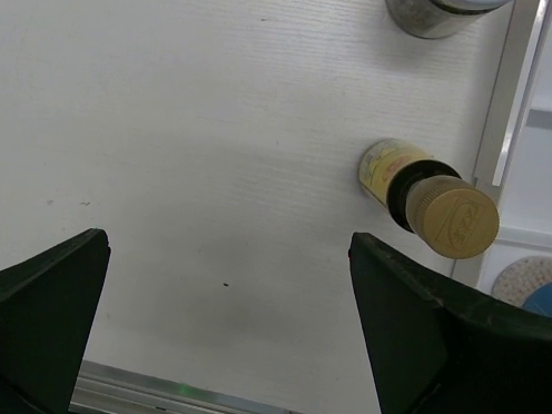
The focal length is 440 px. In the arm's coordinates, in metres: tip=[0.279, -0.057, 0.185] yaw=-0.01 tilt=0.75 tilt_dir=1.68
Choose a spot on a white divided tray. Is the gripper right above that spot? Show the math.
White divided tray: pixel (543, 146)
Going straight down, the gripper lands at: (263, 181)
Gap right in the picture ~ 0.186 m
Gap up in the picture ~ 0.028 m
Picture right, in the arm's axes = (cos(yaw), sin(yaw)) = (cos(-0.01), sin(-0.01)) = (1.000, -0.010)
Picture up, in the arm's axes = (-sin(yaw), cos(yaw)) = (0.010, 1.000)
Move = gap right * picture right + gap up * picture up = 0.186 * (1.000, -0.010) + 0.028 * (0.010, 1.000) = (0.186, 0.026) m
Goal = tip + move = (0.279, -0.057) + (0.186, 0.026) = (0.465, -0.031) m
Length of the move = sqrt(0.186**2 + 0.026**2) = 0.188 m
Lined up (within 0.02 m)? 0.188 >= 0.02, so no
